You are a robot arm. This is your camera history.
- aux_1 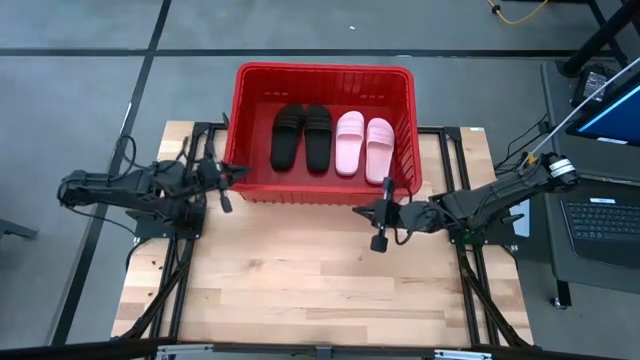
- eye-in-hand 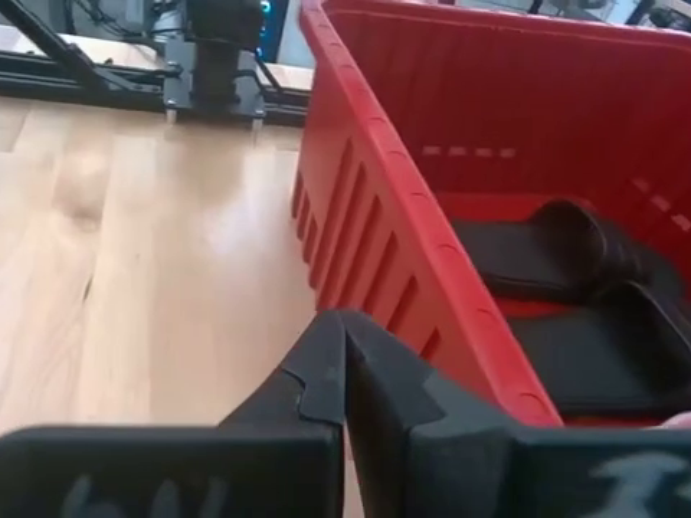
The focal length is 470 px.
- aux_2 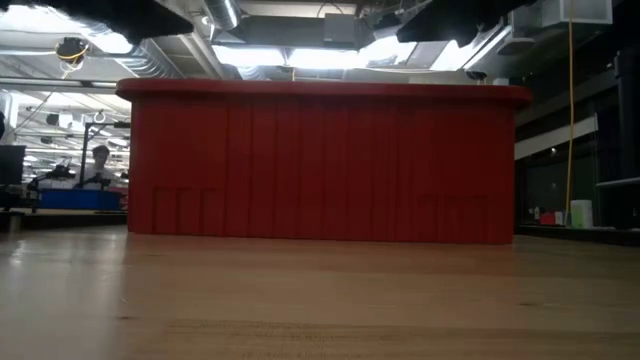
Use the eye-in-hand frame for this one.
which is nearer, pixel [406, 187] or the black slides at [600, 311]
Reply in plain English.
That would be pixel [406, 187].
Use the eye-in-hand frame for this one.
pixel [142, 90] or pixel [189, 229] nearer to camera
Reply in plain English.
Pixel [189, 229] is closer.
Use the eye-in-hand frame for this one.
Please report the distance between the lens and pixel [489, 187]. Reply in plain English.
Estimated at 59 cm.
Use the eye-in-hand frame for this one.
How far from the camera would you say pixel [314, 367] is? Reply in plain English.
Around 7 cm.
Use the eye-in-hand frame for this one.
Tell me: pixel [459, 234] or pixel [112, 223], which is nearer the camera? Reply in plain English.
Pixel [112, 223], it seems.
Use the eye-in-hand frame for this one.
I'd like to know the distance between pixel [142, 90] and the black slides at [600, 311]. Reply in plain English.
Around 55 cm, point to point.
